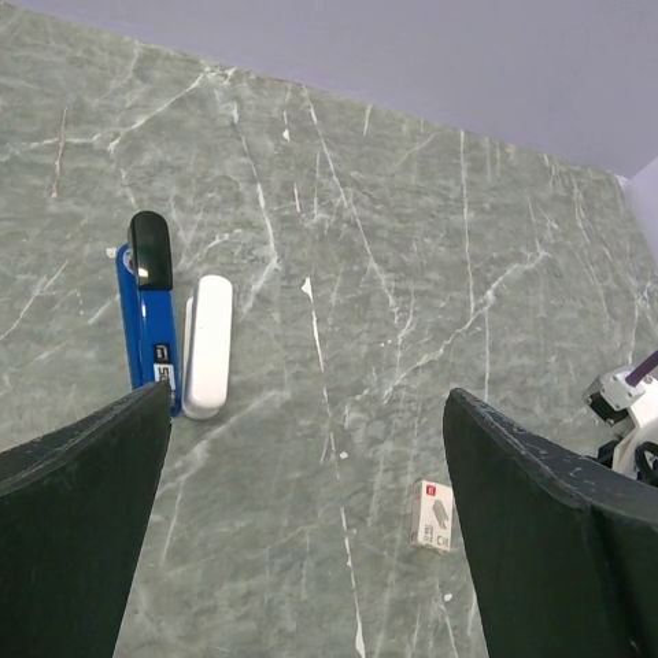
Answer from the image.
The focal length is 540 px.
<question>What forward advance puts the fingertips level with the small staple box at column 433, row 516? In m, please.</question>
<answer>About 0.085 m along the axis.</answer>
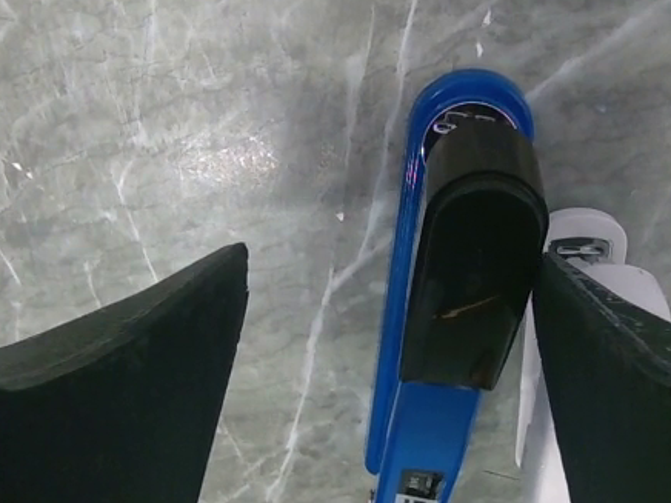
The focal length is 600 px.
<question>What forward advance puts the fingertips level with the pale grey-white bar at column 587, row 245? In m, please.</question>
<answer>About 0.027 m along the axis.</answer>
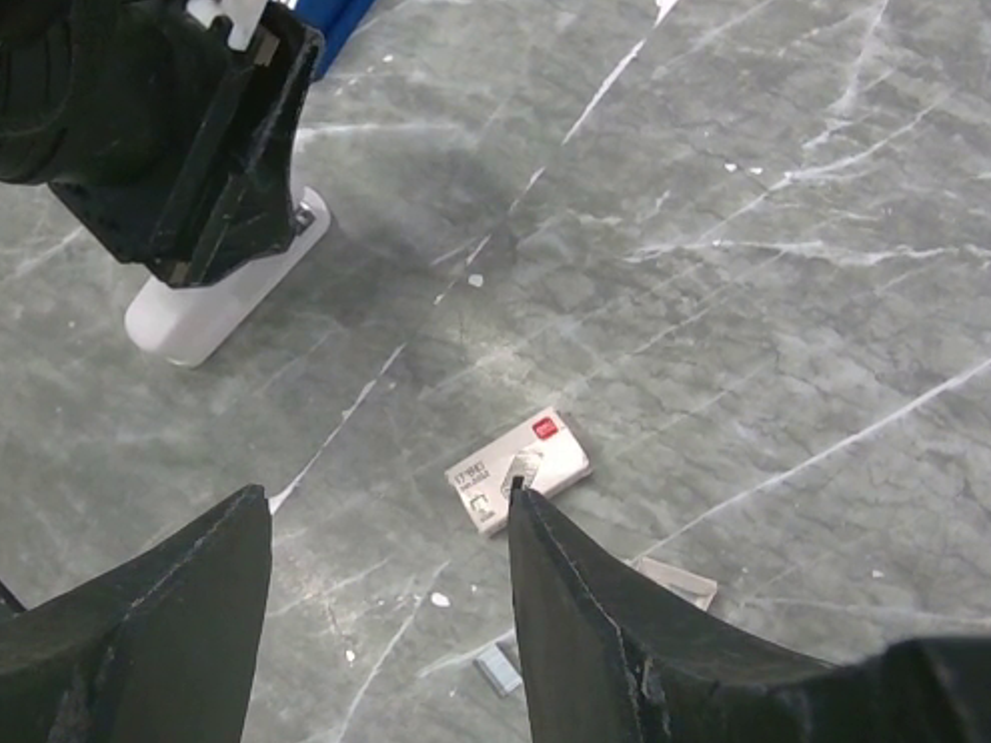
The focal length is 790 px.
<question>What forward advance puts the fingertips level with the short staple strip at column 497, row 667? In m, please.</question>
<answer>About 0.044 m along the axis.</answer>
